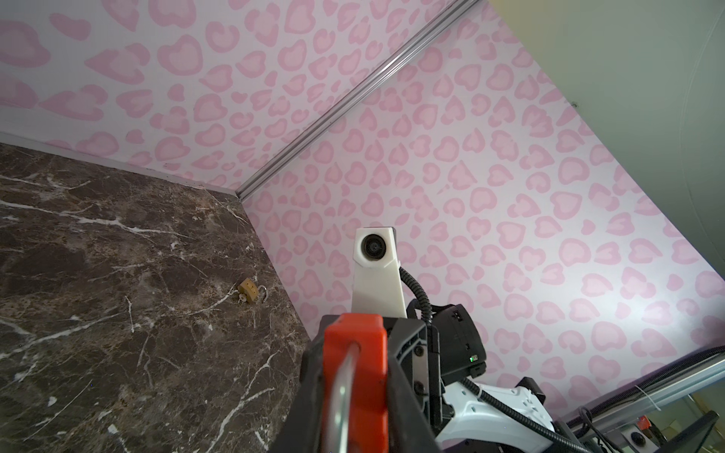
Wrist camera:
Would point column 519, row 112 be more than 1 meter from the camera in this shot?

No.

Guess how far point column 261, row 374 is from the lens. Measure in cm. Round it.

~53 centimeters.

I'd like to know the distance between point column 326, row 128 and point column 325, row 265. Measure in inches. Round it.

~16 inches.

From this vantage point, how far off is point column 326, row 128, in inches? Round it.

~32 inches.

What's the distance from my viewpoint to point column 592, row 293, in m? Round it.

~0.65 meters.

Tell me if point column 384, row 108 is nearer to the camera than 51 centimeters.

No.

